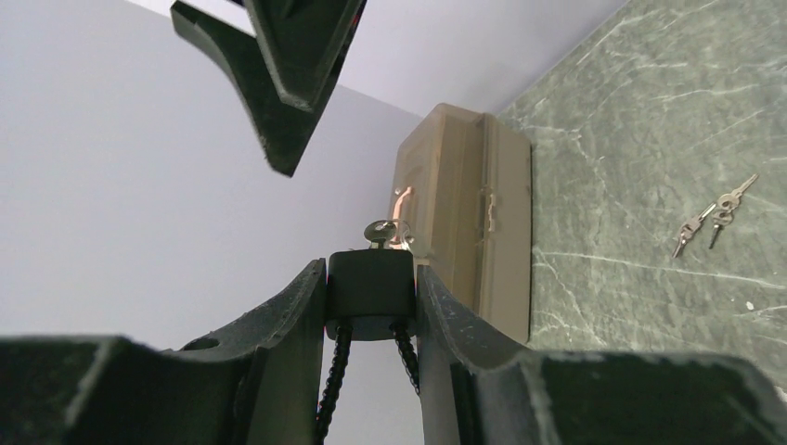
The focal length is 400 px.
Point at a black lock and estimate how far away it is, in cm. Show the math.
Location: (369, 301)
Opposite edges: (370, 248), (370, 340)
Size in the image = 340 - 248 = 92 px
Real size ≈ 3.5 cm
Depth = focal length * real size / size in the image = 400 * 3.5 / 92 = 15.2 cm
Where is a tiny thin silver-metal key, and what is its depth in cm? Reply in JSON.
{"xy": [722, 215], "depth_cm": 43.2}
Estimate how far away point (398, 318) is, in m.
0.141
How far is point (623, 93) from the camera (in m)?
0.609
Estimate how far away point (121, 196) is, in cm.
70.9
